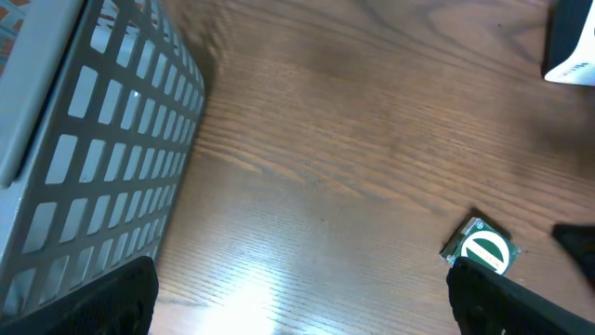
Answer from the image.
For the surface at (379, 197) and the surface at (15, 58), which is farther from the camera?
Answer: the surface at (379, 197)
Report the depth value at the surface at (440, 127).
Answer: 38.7 cm
Give me the depth of the surface at (445, 107).
Answer: 38.8 cm
Let me know the depth of the surface at (277, 118).
Answer: 39.3 cm
how far is it the surface at (440, 127) to the surface at (445, 107)
Answer: 2.8 cm
Who's farther from the camera here, the surface at (187, 56) or the surface at (409, 261)?
Answer: the surface at (409, 261)
Measure the surface at (409, 261) to the surface at (187, 56), straight line.
Answer: 34.9 cm
